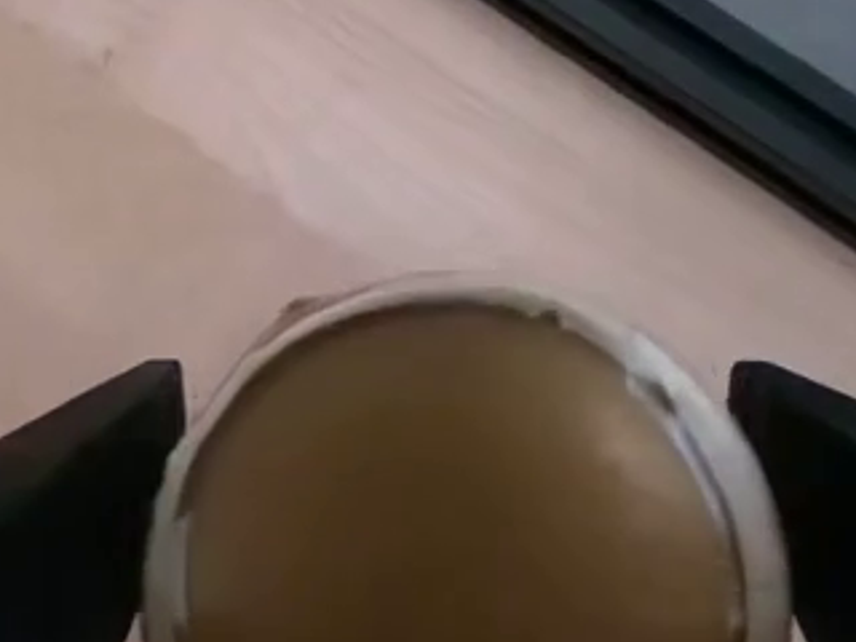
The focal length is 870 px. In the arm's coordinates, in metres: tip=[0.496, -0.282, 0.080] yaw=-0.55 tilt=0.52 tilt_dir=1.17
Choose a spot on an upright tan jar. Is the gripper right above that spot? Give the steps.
Upright tan jar: pixel (464, 493)
Where the gripper would land: (459, 388)
Error right in the image ~ -0.001 m
Error up in the image ~ -0.009 m
Image right, in the arm's axes = (cos(yaw), sin(yaw)) = (cos(-0.55), sin(-0.55)) = (0.853, -0.523)
Image up, in the arm's axes = (-sin(yaw), cos(yaw)) = (0.523, 0.853)
Move = error right * image right + error up * image up = -0.001 * (0.853, -0.523) + (-0.009) * (0.523, 0.853) = (-0.006, -0.007) m
New position = tip + move = (0.496, -0.282) + (-0.006, -0.007) = (0.490, -0.289) m
Length of the move = sqrt((-0.006)**2 + (-0.007)**2) = 0.009 m
Lined up (within 0.02 m)? 0.009 < 0.02, so yes
